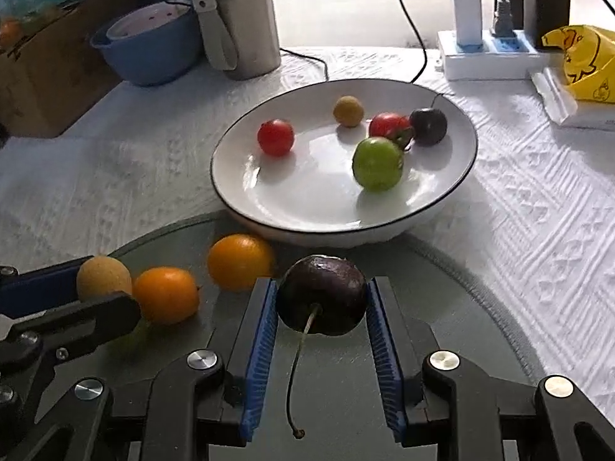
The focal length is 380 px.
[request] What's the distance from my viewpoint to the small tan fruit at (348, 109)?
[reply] 29.4cm
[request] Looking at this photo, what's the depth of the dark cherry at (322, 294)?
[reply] 11.0cm
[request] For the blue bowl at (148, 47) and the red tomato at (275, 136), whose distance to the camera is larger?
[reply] The blue bowl
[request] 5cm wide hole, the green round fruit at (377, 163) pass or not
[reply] Yes
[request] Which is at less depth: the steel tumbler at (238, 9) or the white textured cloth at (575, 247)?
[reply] The white textured cloth
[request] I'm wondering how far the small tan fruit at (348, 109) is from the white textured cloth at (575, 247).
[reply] 19.2cm
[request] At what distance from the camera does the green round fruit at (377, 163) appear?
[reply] 22.5cm
